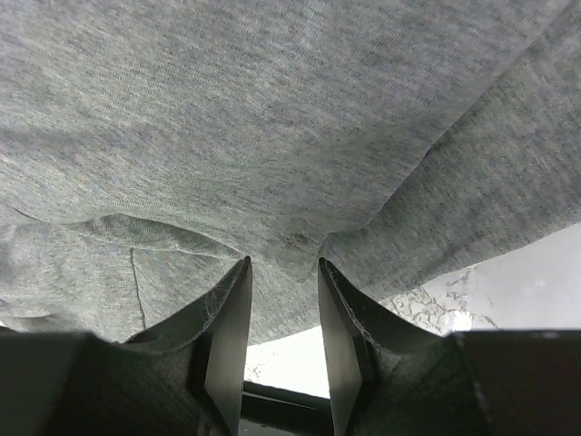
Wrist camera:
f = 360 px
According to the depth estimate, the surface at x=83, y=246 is 17.1 cm from the camera.
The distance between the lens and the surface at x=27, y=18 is 10.1 cm.
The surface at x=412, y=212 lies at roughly 13.6 cm from the camera.
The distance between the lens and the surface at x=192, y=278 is 17.2 cm.
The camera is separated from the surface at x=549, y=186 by 11.7 cm.
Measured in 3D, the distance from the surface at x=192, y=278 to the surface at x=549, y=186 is 15.0 cm.
